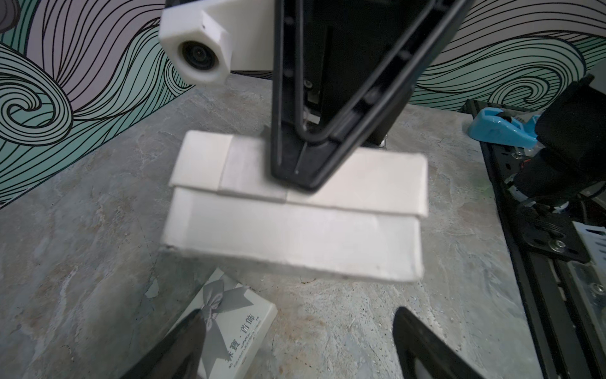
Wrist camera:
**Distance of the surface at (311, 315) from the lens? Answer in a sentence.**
The distance from the camera to the surface at (311, 315) is 231mm.

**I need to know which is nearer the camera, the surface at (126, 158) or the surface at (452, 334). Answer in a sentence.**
In the depth comparison of the surface at (126, 158) and the surface at (452, 334), the closer one is the surface at (452, 334).

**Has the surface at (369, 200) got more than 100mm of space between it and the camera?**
no

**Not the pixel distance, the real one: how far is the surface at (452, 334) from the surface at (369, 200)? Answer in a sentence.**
From the surface at (452, 334) to the surface at (369, 200) it is 246mm.

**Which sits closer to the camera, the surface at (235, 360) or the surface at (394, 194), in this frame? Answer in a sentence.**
Between the surface at (235, 360) and the surface at (394, 194), the one that comes first in depth is the surface at (394, 194).

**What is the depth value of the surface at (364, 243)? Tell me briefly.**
The surface at (364, 243) appears at a camera distance of 61mm.

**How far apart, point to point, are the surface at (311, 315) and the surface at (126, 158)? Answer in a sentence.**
The Euclidean distance from the surface at (311, 315) to the surface at (126, 158) measures 429mm.

